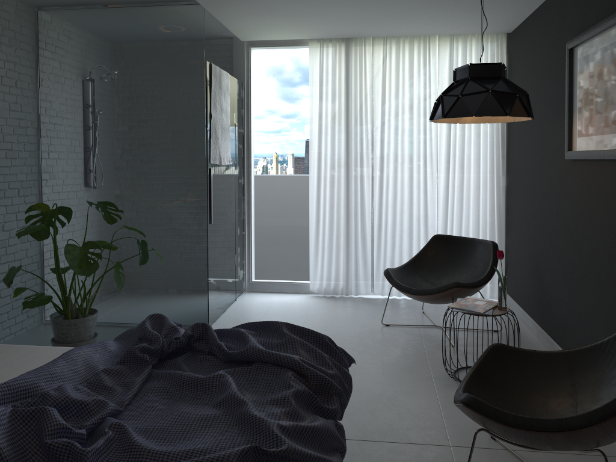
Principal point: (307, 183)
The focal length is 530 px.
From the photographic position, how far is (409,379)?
3.22 m

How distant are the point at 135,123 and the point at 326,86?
1849 mm

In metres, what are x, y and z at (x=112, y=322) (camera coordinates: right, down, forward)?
(-1.58, 1.12, 4.29)

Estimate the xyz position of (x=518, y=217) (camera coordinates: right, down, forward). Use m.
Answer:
(1.79, 0.29, 4.52)

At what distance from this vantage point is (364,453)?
2417mm

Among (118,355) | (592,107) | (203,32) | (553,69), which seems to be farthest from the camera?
(203,32)

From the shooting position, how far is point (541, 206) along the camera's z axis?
3910mm

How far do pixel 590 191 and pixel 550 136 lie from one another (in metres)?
0.79

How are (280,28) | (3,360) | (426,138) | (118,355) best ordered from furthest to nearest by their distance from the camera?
(426,138), (280,28), (3,360), (118,355)

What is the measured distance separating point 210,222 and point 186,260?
0.35m

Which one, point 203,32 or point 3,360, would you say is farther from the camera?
point 203,32

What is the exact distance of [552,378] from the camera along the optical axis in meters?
2.36

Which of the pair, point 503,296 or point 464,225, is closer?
point 503,296

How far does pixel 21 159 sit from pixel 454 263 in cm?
355

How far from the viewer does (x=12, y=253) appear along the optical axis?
400 cm

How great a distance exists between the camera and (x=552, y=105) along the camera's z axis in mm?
3668

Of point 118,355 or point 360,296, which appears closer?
point 118,355

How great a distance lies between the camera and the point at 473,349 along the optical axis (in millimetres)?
3464

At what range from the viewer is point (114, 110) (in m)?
4.21

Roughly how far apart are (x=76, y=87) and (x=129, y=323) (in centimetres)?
194

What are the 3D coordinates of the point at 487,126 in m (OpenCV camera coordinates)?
(1.67, -0.53, 4.94)

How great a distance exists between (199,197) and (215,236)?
0.39m

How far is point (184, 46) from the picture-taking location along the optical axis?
4112 mm
